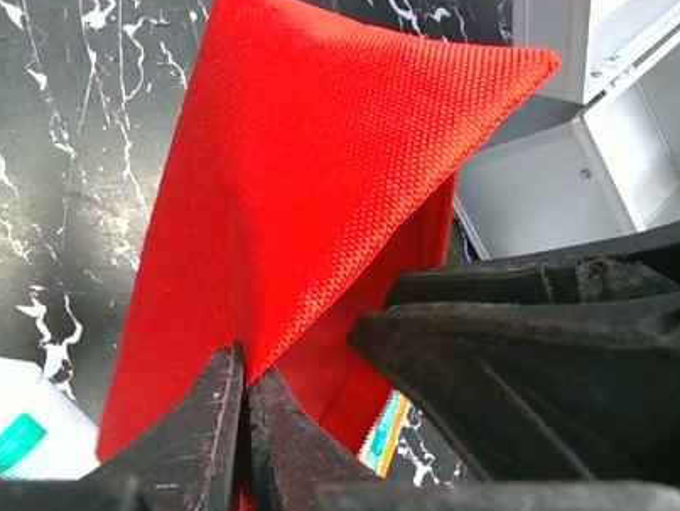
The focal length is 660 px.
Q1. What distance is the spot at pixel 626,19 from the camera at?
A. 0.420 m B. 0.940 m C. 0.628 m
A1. A. 0.420 m

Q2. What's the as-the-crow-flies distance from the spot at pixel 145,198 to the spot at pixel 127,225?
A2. 0.018 m

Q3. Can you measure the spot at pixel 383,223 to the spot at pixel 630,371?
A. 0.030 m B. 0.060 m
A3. B. 0.060 m

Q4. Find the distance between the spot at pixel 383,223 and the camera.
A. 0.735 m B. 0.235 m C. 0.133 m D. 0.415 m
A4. C. 0.133 m

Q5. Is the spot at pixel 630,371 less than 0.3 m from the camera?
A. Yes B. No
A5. A. Yes

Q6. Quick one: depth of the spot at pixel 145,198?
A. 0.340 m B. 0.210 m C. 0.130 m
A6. A. 0.340 m

